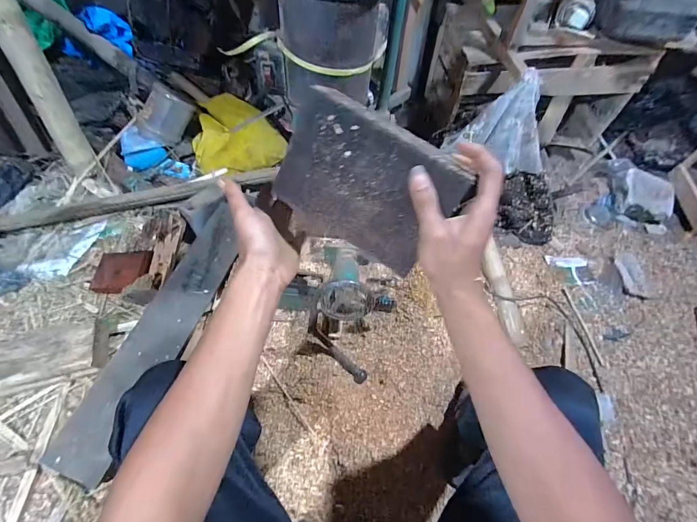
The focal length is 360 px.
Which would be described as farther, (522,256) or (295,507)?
(522,256)

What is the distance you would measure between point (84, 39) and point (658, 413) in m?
1.946

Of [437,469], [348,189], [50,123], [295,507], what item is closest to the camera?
[348,189]

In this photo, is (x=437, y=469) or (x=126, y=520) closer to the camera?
(x=126, y=520)

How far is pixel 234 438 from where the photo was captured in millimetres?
323

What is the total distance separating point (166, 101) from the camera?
114.9 centimetres

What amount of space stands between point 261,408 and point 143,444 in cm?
57.6

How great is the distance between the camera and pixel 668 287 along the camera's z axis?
115.2 cm

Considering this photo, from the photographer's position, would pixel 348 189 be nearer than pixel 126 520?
No

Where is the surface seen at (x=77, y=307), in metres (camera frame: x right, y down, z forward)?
(-0.704, 0.122, 0.924)

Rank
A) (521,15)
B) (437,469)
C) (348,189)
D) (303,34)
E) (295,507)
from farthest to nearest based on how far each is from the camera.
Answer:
1. (521,15)
2. (437,469)
3. (295,507)
4. (303,34)
5. (348,189)

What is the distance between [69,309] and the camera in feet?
3.009

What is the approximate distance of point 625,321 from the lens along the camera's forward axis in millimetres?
1029

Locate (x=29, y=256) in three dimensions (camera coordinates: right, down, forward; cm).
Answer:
(-89.5, -1.4, 99.8)

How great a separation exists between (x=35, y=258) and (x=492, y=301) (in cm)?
129.1

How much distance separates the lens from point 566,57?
3.571 ft

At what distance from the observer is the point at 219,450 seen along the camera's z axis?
0.306m

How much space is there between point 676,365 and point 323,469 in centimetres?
98.5

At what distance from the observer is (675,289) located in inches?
45.68

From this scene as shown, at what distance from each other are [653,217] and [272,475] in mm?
1488

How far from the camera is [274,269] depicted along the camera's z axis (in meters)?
0.377

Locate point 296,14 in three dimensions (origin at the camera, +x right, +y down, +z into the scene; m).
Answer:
(-0.059, -0.279, 0.402)

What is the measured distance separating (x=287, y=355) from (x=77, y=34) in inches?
48.03
